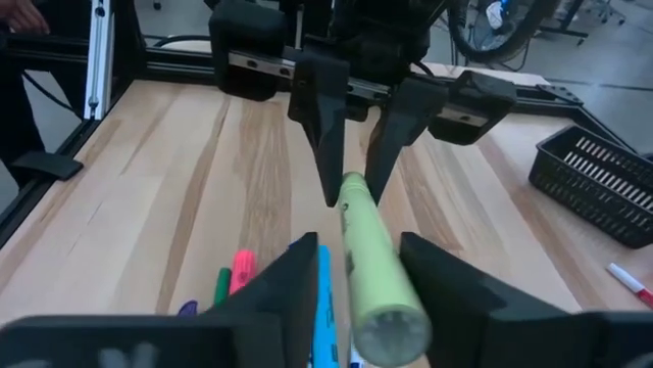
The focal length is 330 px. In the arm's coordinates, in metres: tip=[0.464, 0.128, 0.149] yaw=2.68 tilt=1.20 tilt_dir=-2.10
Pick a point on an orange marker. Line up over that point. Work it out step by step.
Orange marker: at (243, 270)
Going straight down, the gripper lands at: (359, 241)
Error right in the picture ≈ -0.055 m
Error up in the picture ≈ 0.079 m (measured parallel to the ground, though from here the point appears below the landing spot)
Picture right, in the arm's axes = (cos(yaw), sin(yaw)) = (cos(2.68), sin(2.68)) = (-0.895, 0.445)
Picture up, in the arm's axes = (-sin(yaw), cos(yaw)) = (-0.445, -0.895)
Move = error right × picture right + error up × picture up = -0.055 × (-0.895, 0.445) + 0.079 × (-0.445, -0.895) = (0.014, -0.095) m
Goal = tip + move = (0.464, 0.128) + (0.014, -0.095) = (0.478, 0.033) m
Distance to move = √(0.014² + (-0.095)²) = 0.096 m
Lined up to begin with (within 0.02 m)? 0.096 ≥ 0.02, so no
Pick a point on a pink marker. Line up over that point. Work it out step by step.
Pink marker: at (636, 282)
Going straight down, the gripper lands at: (359, 241)
Error right in the picture ≈ 0.313 m
Error up in the picture ≈ 0.103 m (measured parallel to the ground, though from here the point appears below the landing spot)
Picture right, in the arm's axes = (cos(yaw), sin(yaw)) = (cos(2.68), sin(2.68)) = (-0.895, 0.445)
Picture up, in the arm's axes = (-sin(yaw), cos(yaw)) = (-0.445, -0.895)
Move = error right × picture right + error up × picture up = 0.313 × (-0.895, 0.445) + 0.103 × (-0.445, -0.895) = (-0.326, 0.047) m
Goal = tip + move = (0.464, 0.128) + (-0.326, 0.047) = (0.138, 0.175) m
Distance to move = √((-0.326)² + 0.047²) = 0.329 m
Lined up to begin with (within 0.02 m)? 0.329 ≥ 0.02, so no
